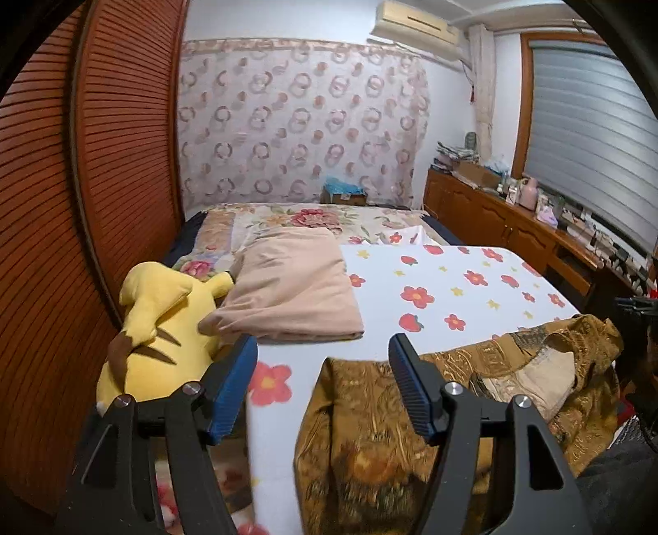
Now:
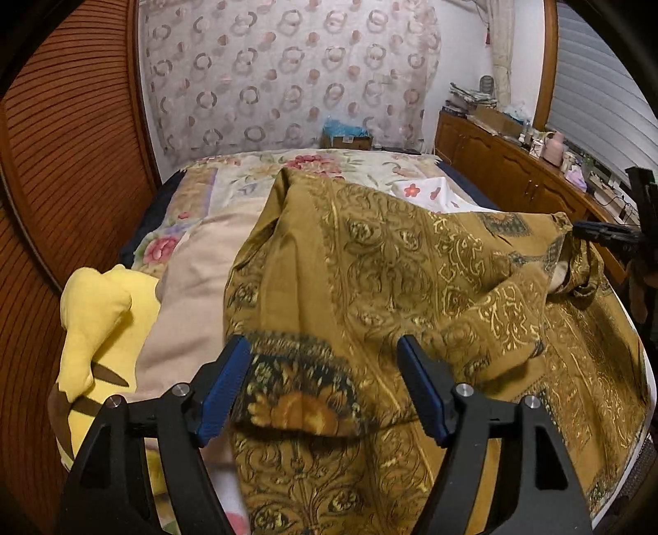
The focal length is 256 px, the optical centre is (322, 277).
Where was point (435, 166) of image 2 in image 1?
[420, 219]
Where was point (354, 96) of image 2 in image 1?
[352, 157]
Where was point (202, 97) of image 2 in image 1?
[219, 147]
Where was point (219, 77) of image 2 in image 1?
[236, 131]
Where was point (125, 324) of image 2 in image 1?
[182, 304]
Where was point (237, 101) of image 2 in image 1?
[250, 155]
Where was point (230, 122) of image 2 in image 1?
[242, 174]
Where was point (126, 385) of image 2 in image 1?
[180, 345]
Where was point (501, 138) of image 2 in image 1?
[481, 191]
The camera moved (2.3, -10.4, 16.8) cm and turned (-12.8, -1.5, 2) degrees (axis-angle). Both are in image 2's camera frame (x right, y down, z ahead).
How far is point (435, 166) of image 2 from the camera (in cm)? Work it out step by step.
Same point in image 1: (420, 219)
Lens distortion: too large to triangulate
Depth by eye ~ 118.3 cm
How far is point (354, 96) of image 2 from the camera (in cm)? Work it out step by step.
Same point in image 1: (352, 157)
Lens distortion: too large to triangulate
Depth by eye ~ 151.2 cm
